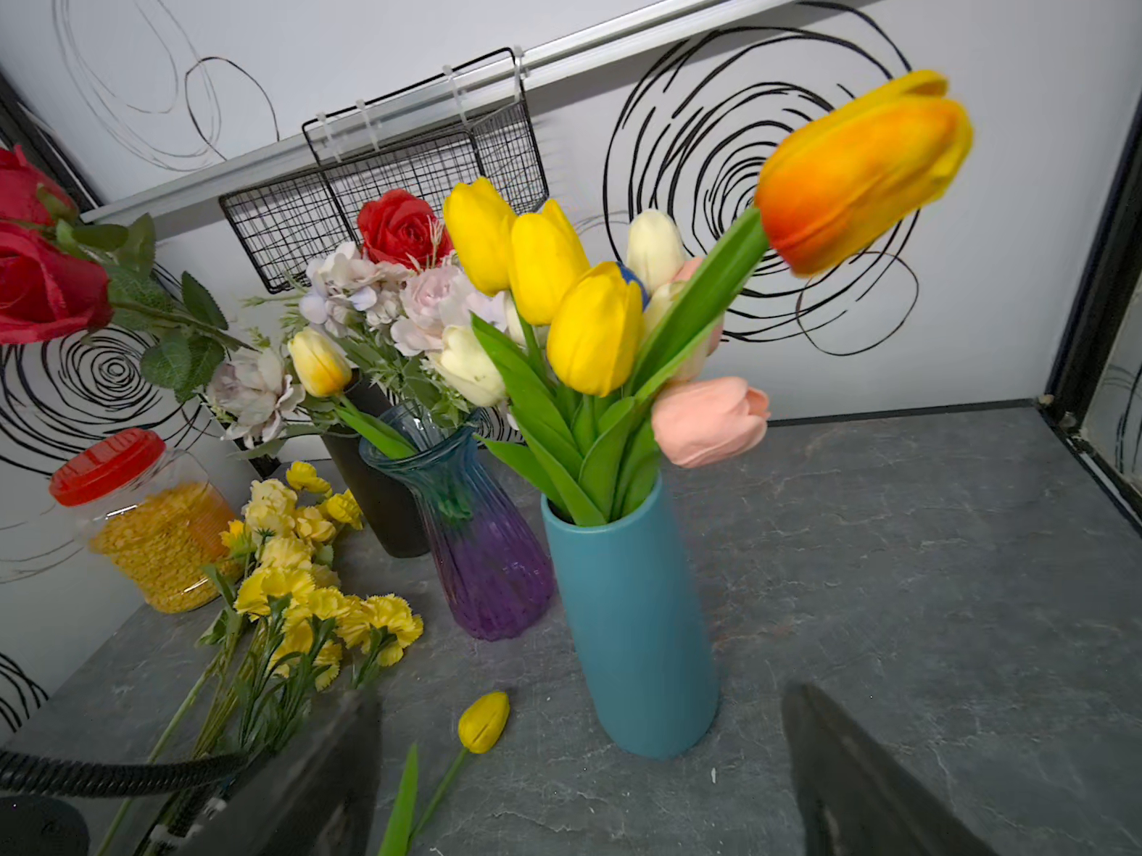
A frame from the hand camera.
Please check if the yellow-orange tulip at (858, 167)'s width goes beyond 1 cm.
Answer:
Yes
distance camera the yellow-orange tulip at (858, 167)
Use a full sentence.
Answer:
The estimated depth of the yellow-orange tulip at (858, 167) from the camera is 4.2 in.
